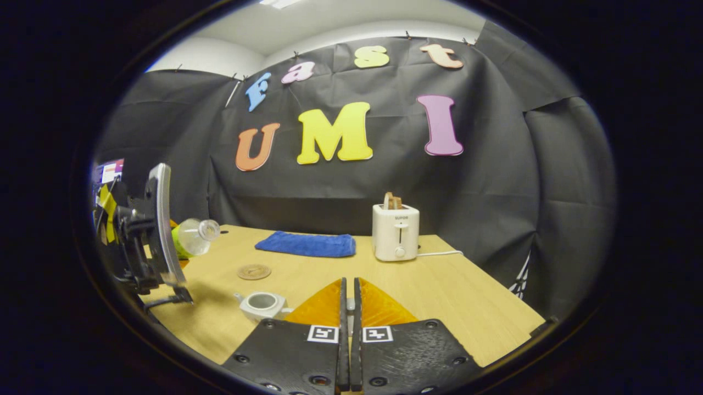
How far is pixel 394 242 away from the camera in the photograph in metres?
0.46

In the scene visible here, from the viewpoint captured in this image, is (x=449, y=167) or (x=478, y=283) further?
(x=449, y=167)

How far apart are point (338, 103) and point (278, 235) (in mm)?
744

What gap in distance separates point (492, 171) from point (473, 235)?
12.12 inches

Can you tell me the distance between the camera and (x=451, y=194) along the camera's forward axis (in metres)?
0.62

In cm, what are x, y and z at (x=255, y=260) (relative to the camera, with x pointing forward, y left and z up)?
(43.8, 29.4, -20.1)

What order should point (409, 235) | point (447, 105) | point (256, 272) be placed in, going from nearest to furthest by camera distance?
point (256, 272), point (409, 235), point (447, 105)

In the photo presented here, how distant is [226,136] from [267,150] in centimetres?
47.9

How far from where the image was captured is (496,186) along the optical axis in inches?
20.57

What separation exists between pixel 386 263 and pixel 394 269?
43 millimetres

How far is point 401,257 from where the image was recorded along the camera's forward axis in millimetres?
462

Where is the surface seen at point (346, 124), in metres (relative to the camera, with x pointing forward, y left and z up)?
(0.720, 0.034, 0.395)

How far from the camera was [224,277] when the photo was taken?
305mm

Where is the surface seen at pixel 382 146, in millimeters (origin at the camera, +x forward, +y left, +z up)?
(680, -118, 257)

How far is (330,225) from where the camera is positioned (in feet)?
2.48

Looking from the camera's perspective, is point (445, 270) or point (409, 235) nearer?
point (445, 270)

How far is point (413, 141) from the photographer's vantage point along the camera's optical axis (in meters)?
0.63

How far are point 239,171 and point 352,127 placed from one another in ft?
2.33

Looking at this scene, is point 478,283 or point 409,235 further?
point 409,235

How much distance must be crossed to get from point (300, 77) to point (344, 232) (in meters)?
1.07

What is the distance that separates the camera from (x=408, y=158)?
0.65 meters

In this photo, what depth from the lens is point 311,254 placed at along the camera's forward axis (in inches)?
20.42

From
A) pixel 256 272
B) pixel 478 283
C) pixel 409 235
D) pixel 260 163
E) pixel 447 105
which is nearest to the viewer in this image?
pixel 478 283
